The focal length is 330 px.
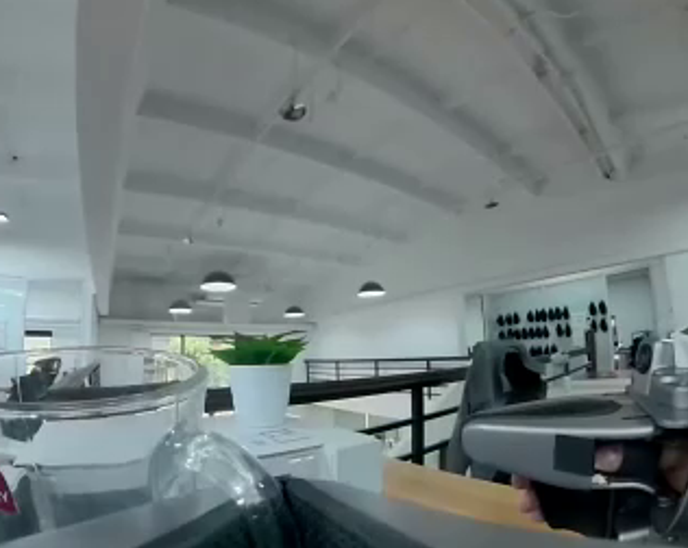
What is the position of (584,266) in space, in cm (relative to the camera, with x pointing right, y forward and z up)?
(428.7, 546.5, 23.2)

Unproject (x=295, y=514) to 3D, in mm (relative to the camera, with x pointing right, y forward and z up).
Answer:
(-13, 85, -74)

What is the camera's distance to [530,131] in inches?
166.14

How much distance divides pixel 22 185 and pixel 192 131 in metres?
2.843

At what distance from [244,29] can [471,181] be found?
4.378m

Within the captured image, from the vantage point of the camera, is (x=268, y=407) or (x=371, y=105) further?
(x=371, y=105)

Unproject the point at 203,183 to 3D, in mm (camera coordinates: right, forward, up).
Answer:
(-2098, 4727, 1438)

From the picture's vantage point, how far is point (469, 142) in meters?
4.128

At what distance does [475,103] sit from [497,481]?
151.75 inches

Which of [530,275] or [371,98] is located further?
[530,275]

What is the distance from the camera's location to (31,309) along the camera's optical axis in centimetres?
385.0

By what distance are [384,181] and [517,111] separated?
2071 millimetres

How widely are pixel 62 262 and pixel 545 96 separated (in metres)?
7.218

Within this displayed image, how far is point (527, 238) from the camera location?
602.6cm

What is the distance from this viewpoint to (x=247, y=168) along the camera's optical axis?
454.5 centimetres

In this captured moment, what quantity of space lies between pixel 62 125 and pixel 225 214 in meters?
2.882

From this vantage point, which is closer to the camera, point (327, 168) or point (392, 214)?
point (327, 168)

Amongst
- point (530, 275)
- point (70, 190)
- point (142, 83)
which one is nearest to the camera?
point (142, 83)

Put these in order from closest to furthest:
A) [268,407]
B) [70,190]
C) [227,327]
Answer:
1. [268,407]
2. [70,190]
3. [227,327]

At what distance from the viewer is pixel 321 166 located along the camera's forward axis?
187.11 inches

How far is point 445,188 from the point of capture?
18.946ft

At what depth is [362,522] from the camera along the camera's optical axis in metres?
0.072

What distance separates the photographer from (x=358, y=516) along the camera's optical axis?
0.247 ft
